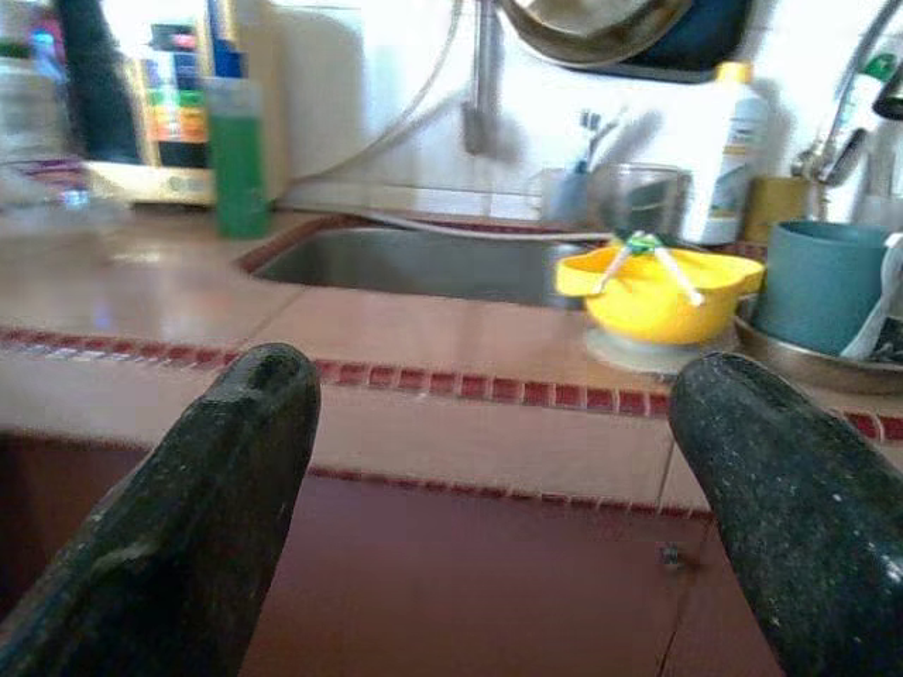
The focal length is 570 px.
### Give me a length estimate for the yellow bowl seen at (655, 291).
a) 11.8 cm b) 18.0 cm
a

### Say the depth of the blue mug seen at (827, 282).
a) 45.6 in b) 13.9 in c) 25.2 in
b

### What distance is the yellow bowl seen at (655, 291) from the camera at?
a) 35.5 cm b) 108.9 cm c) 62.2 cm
a

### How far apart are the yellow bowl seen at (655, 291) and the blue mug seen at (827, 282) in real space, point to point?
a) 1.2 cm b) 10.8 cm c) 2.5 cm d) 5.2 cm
b

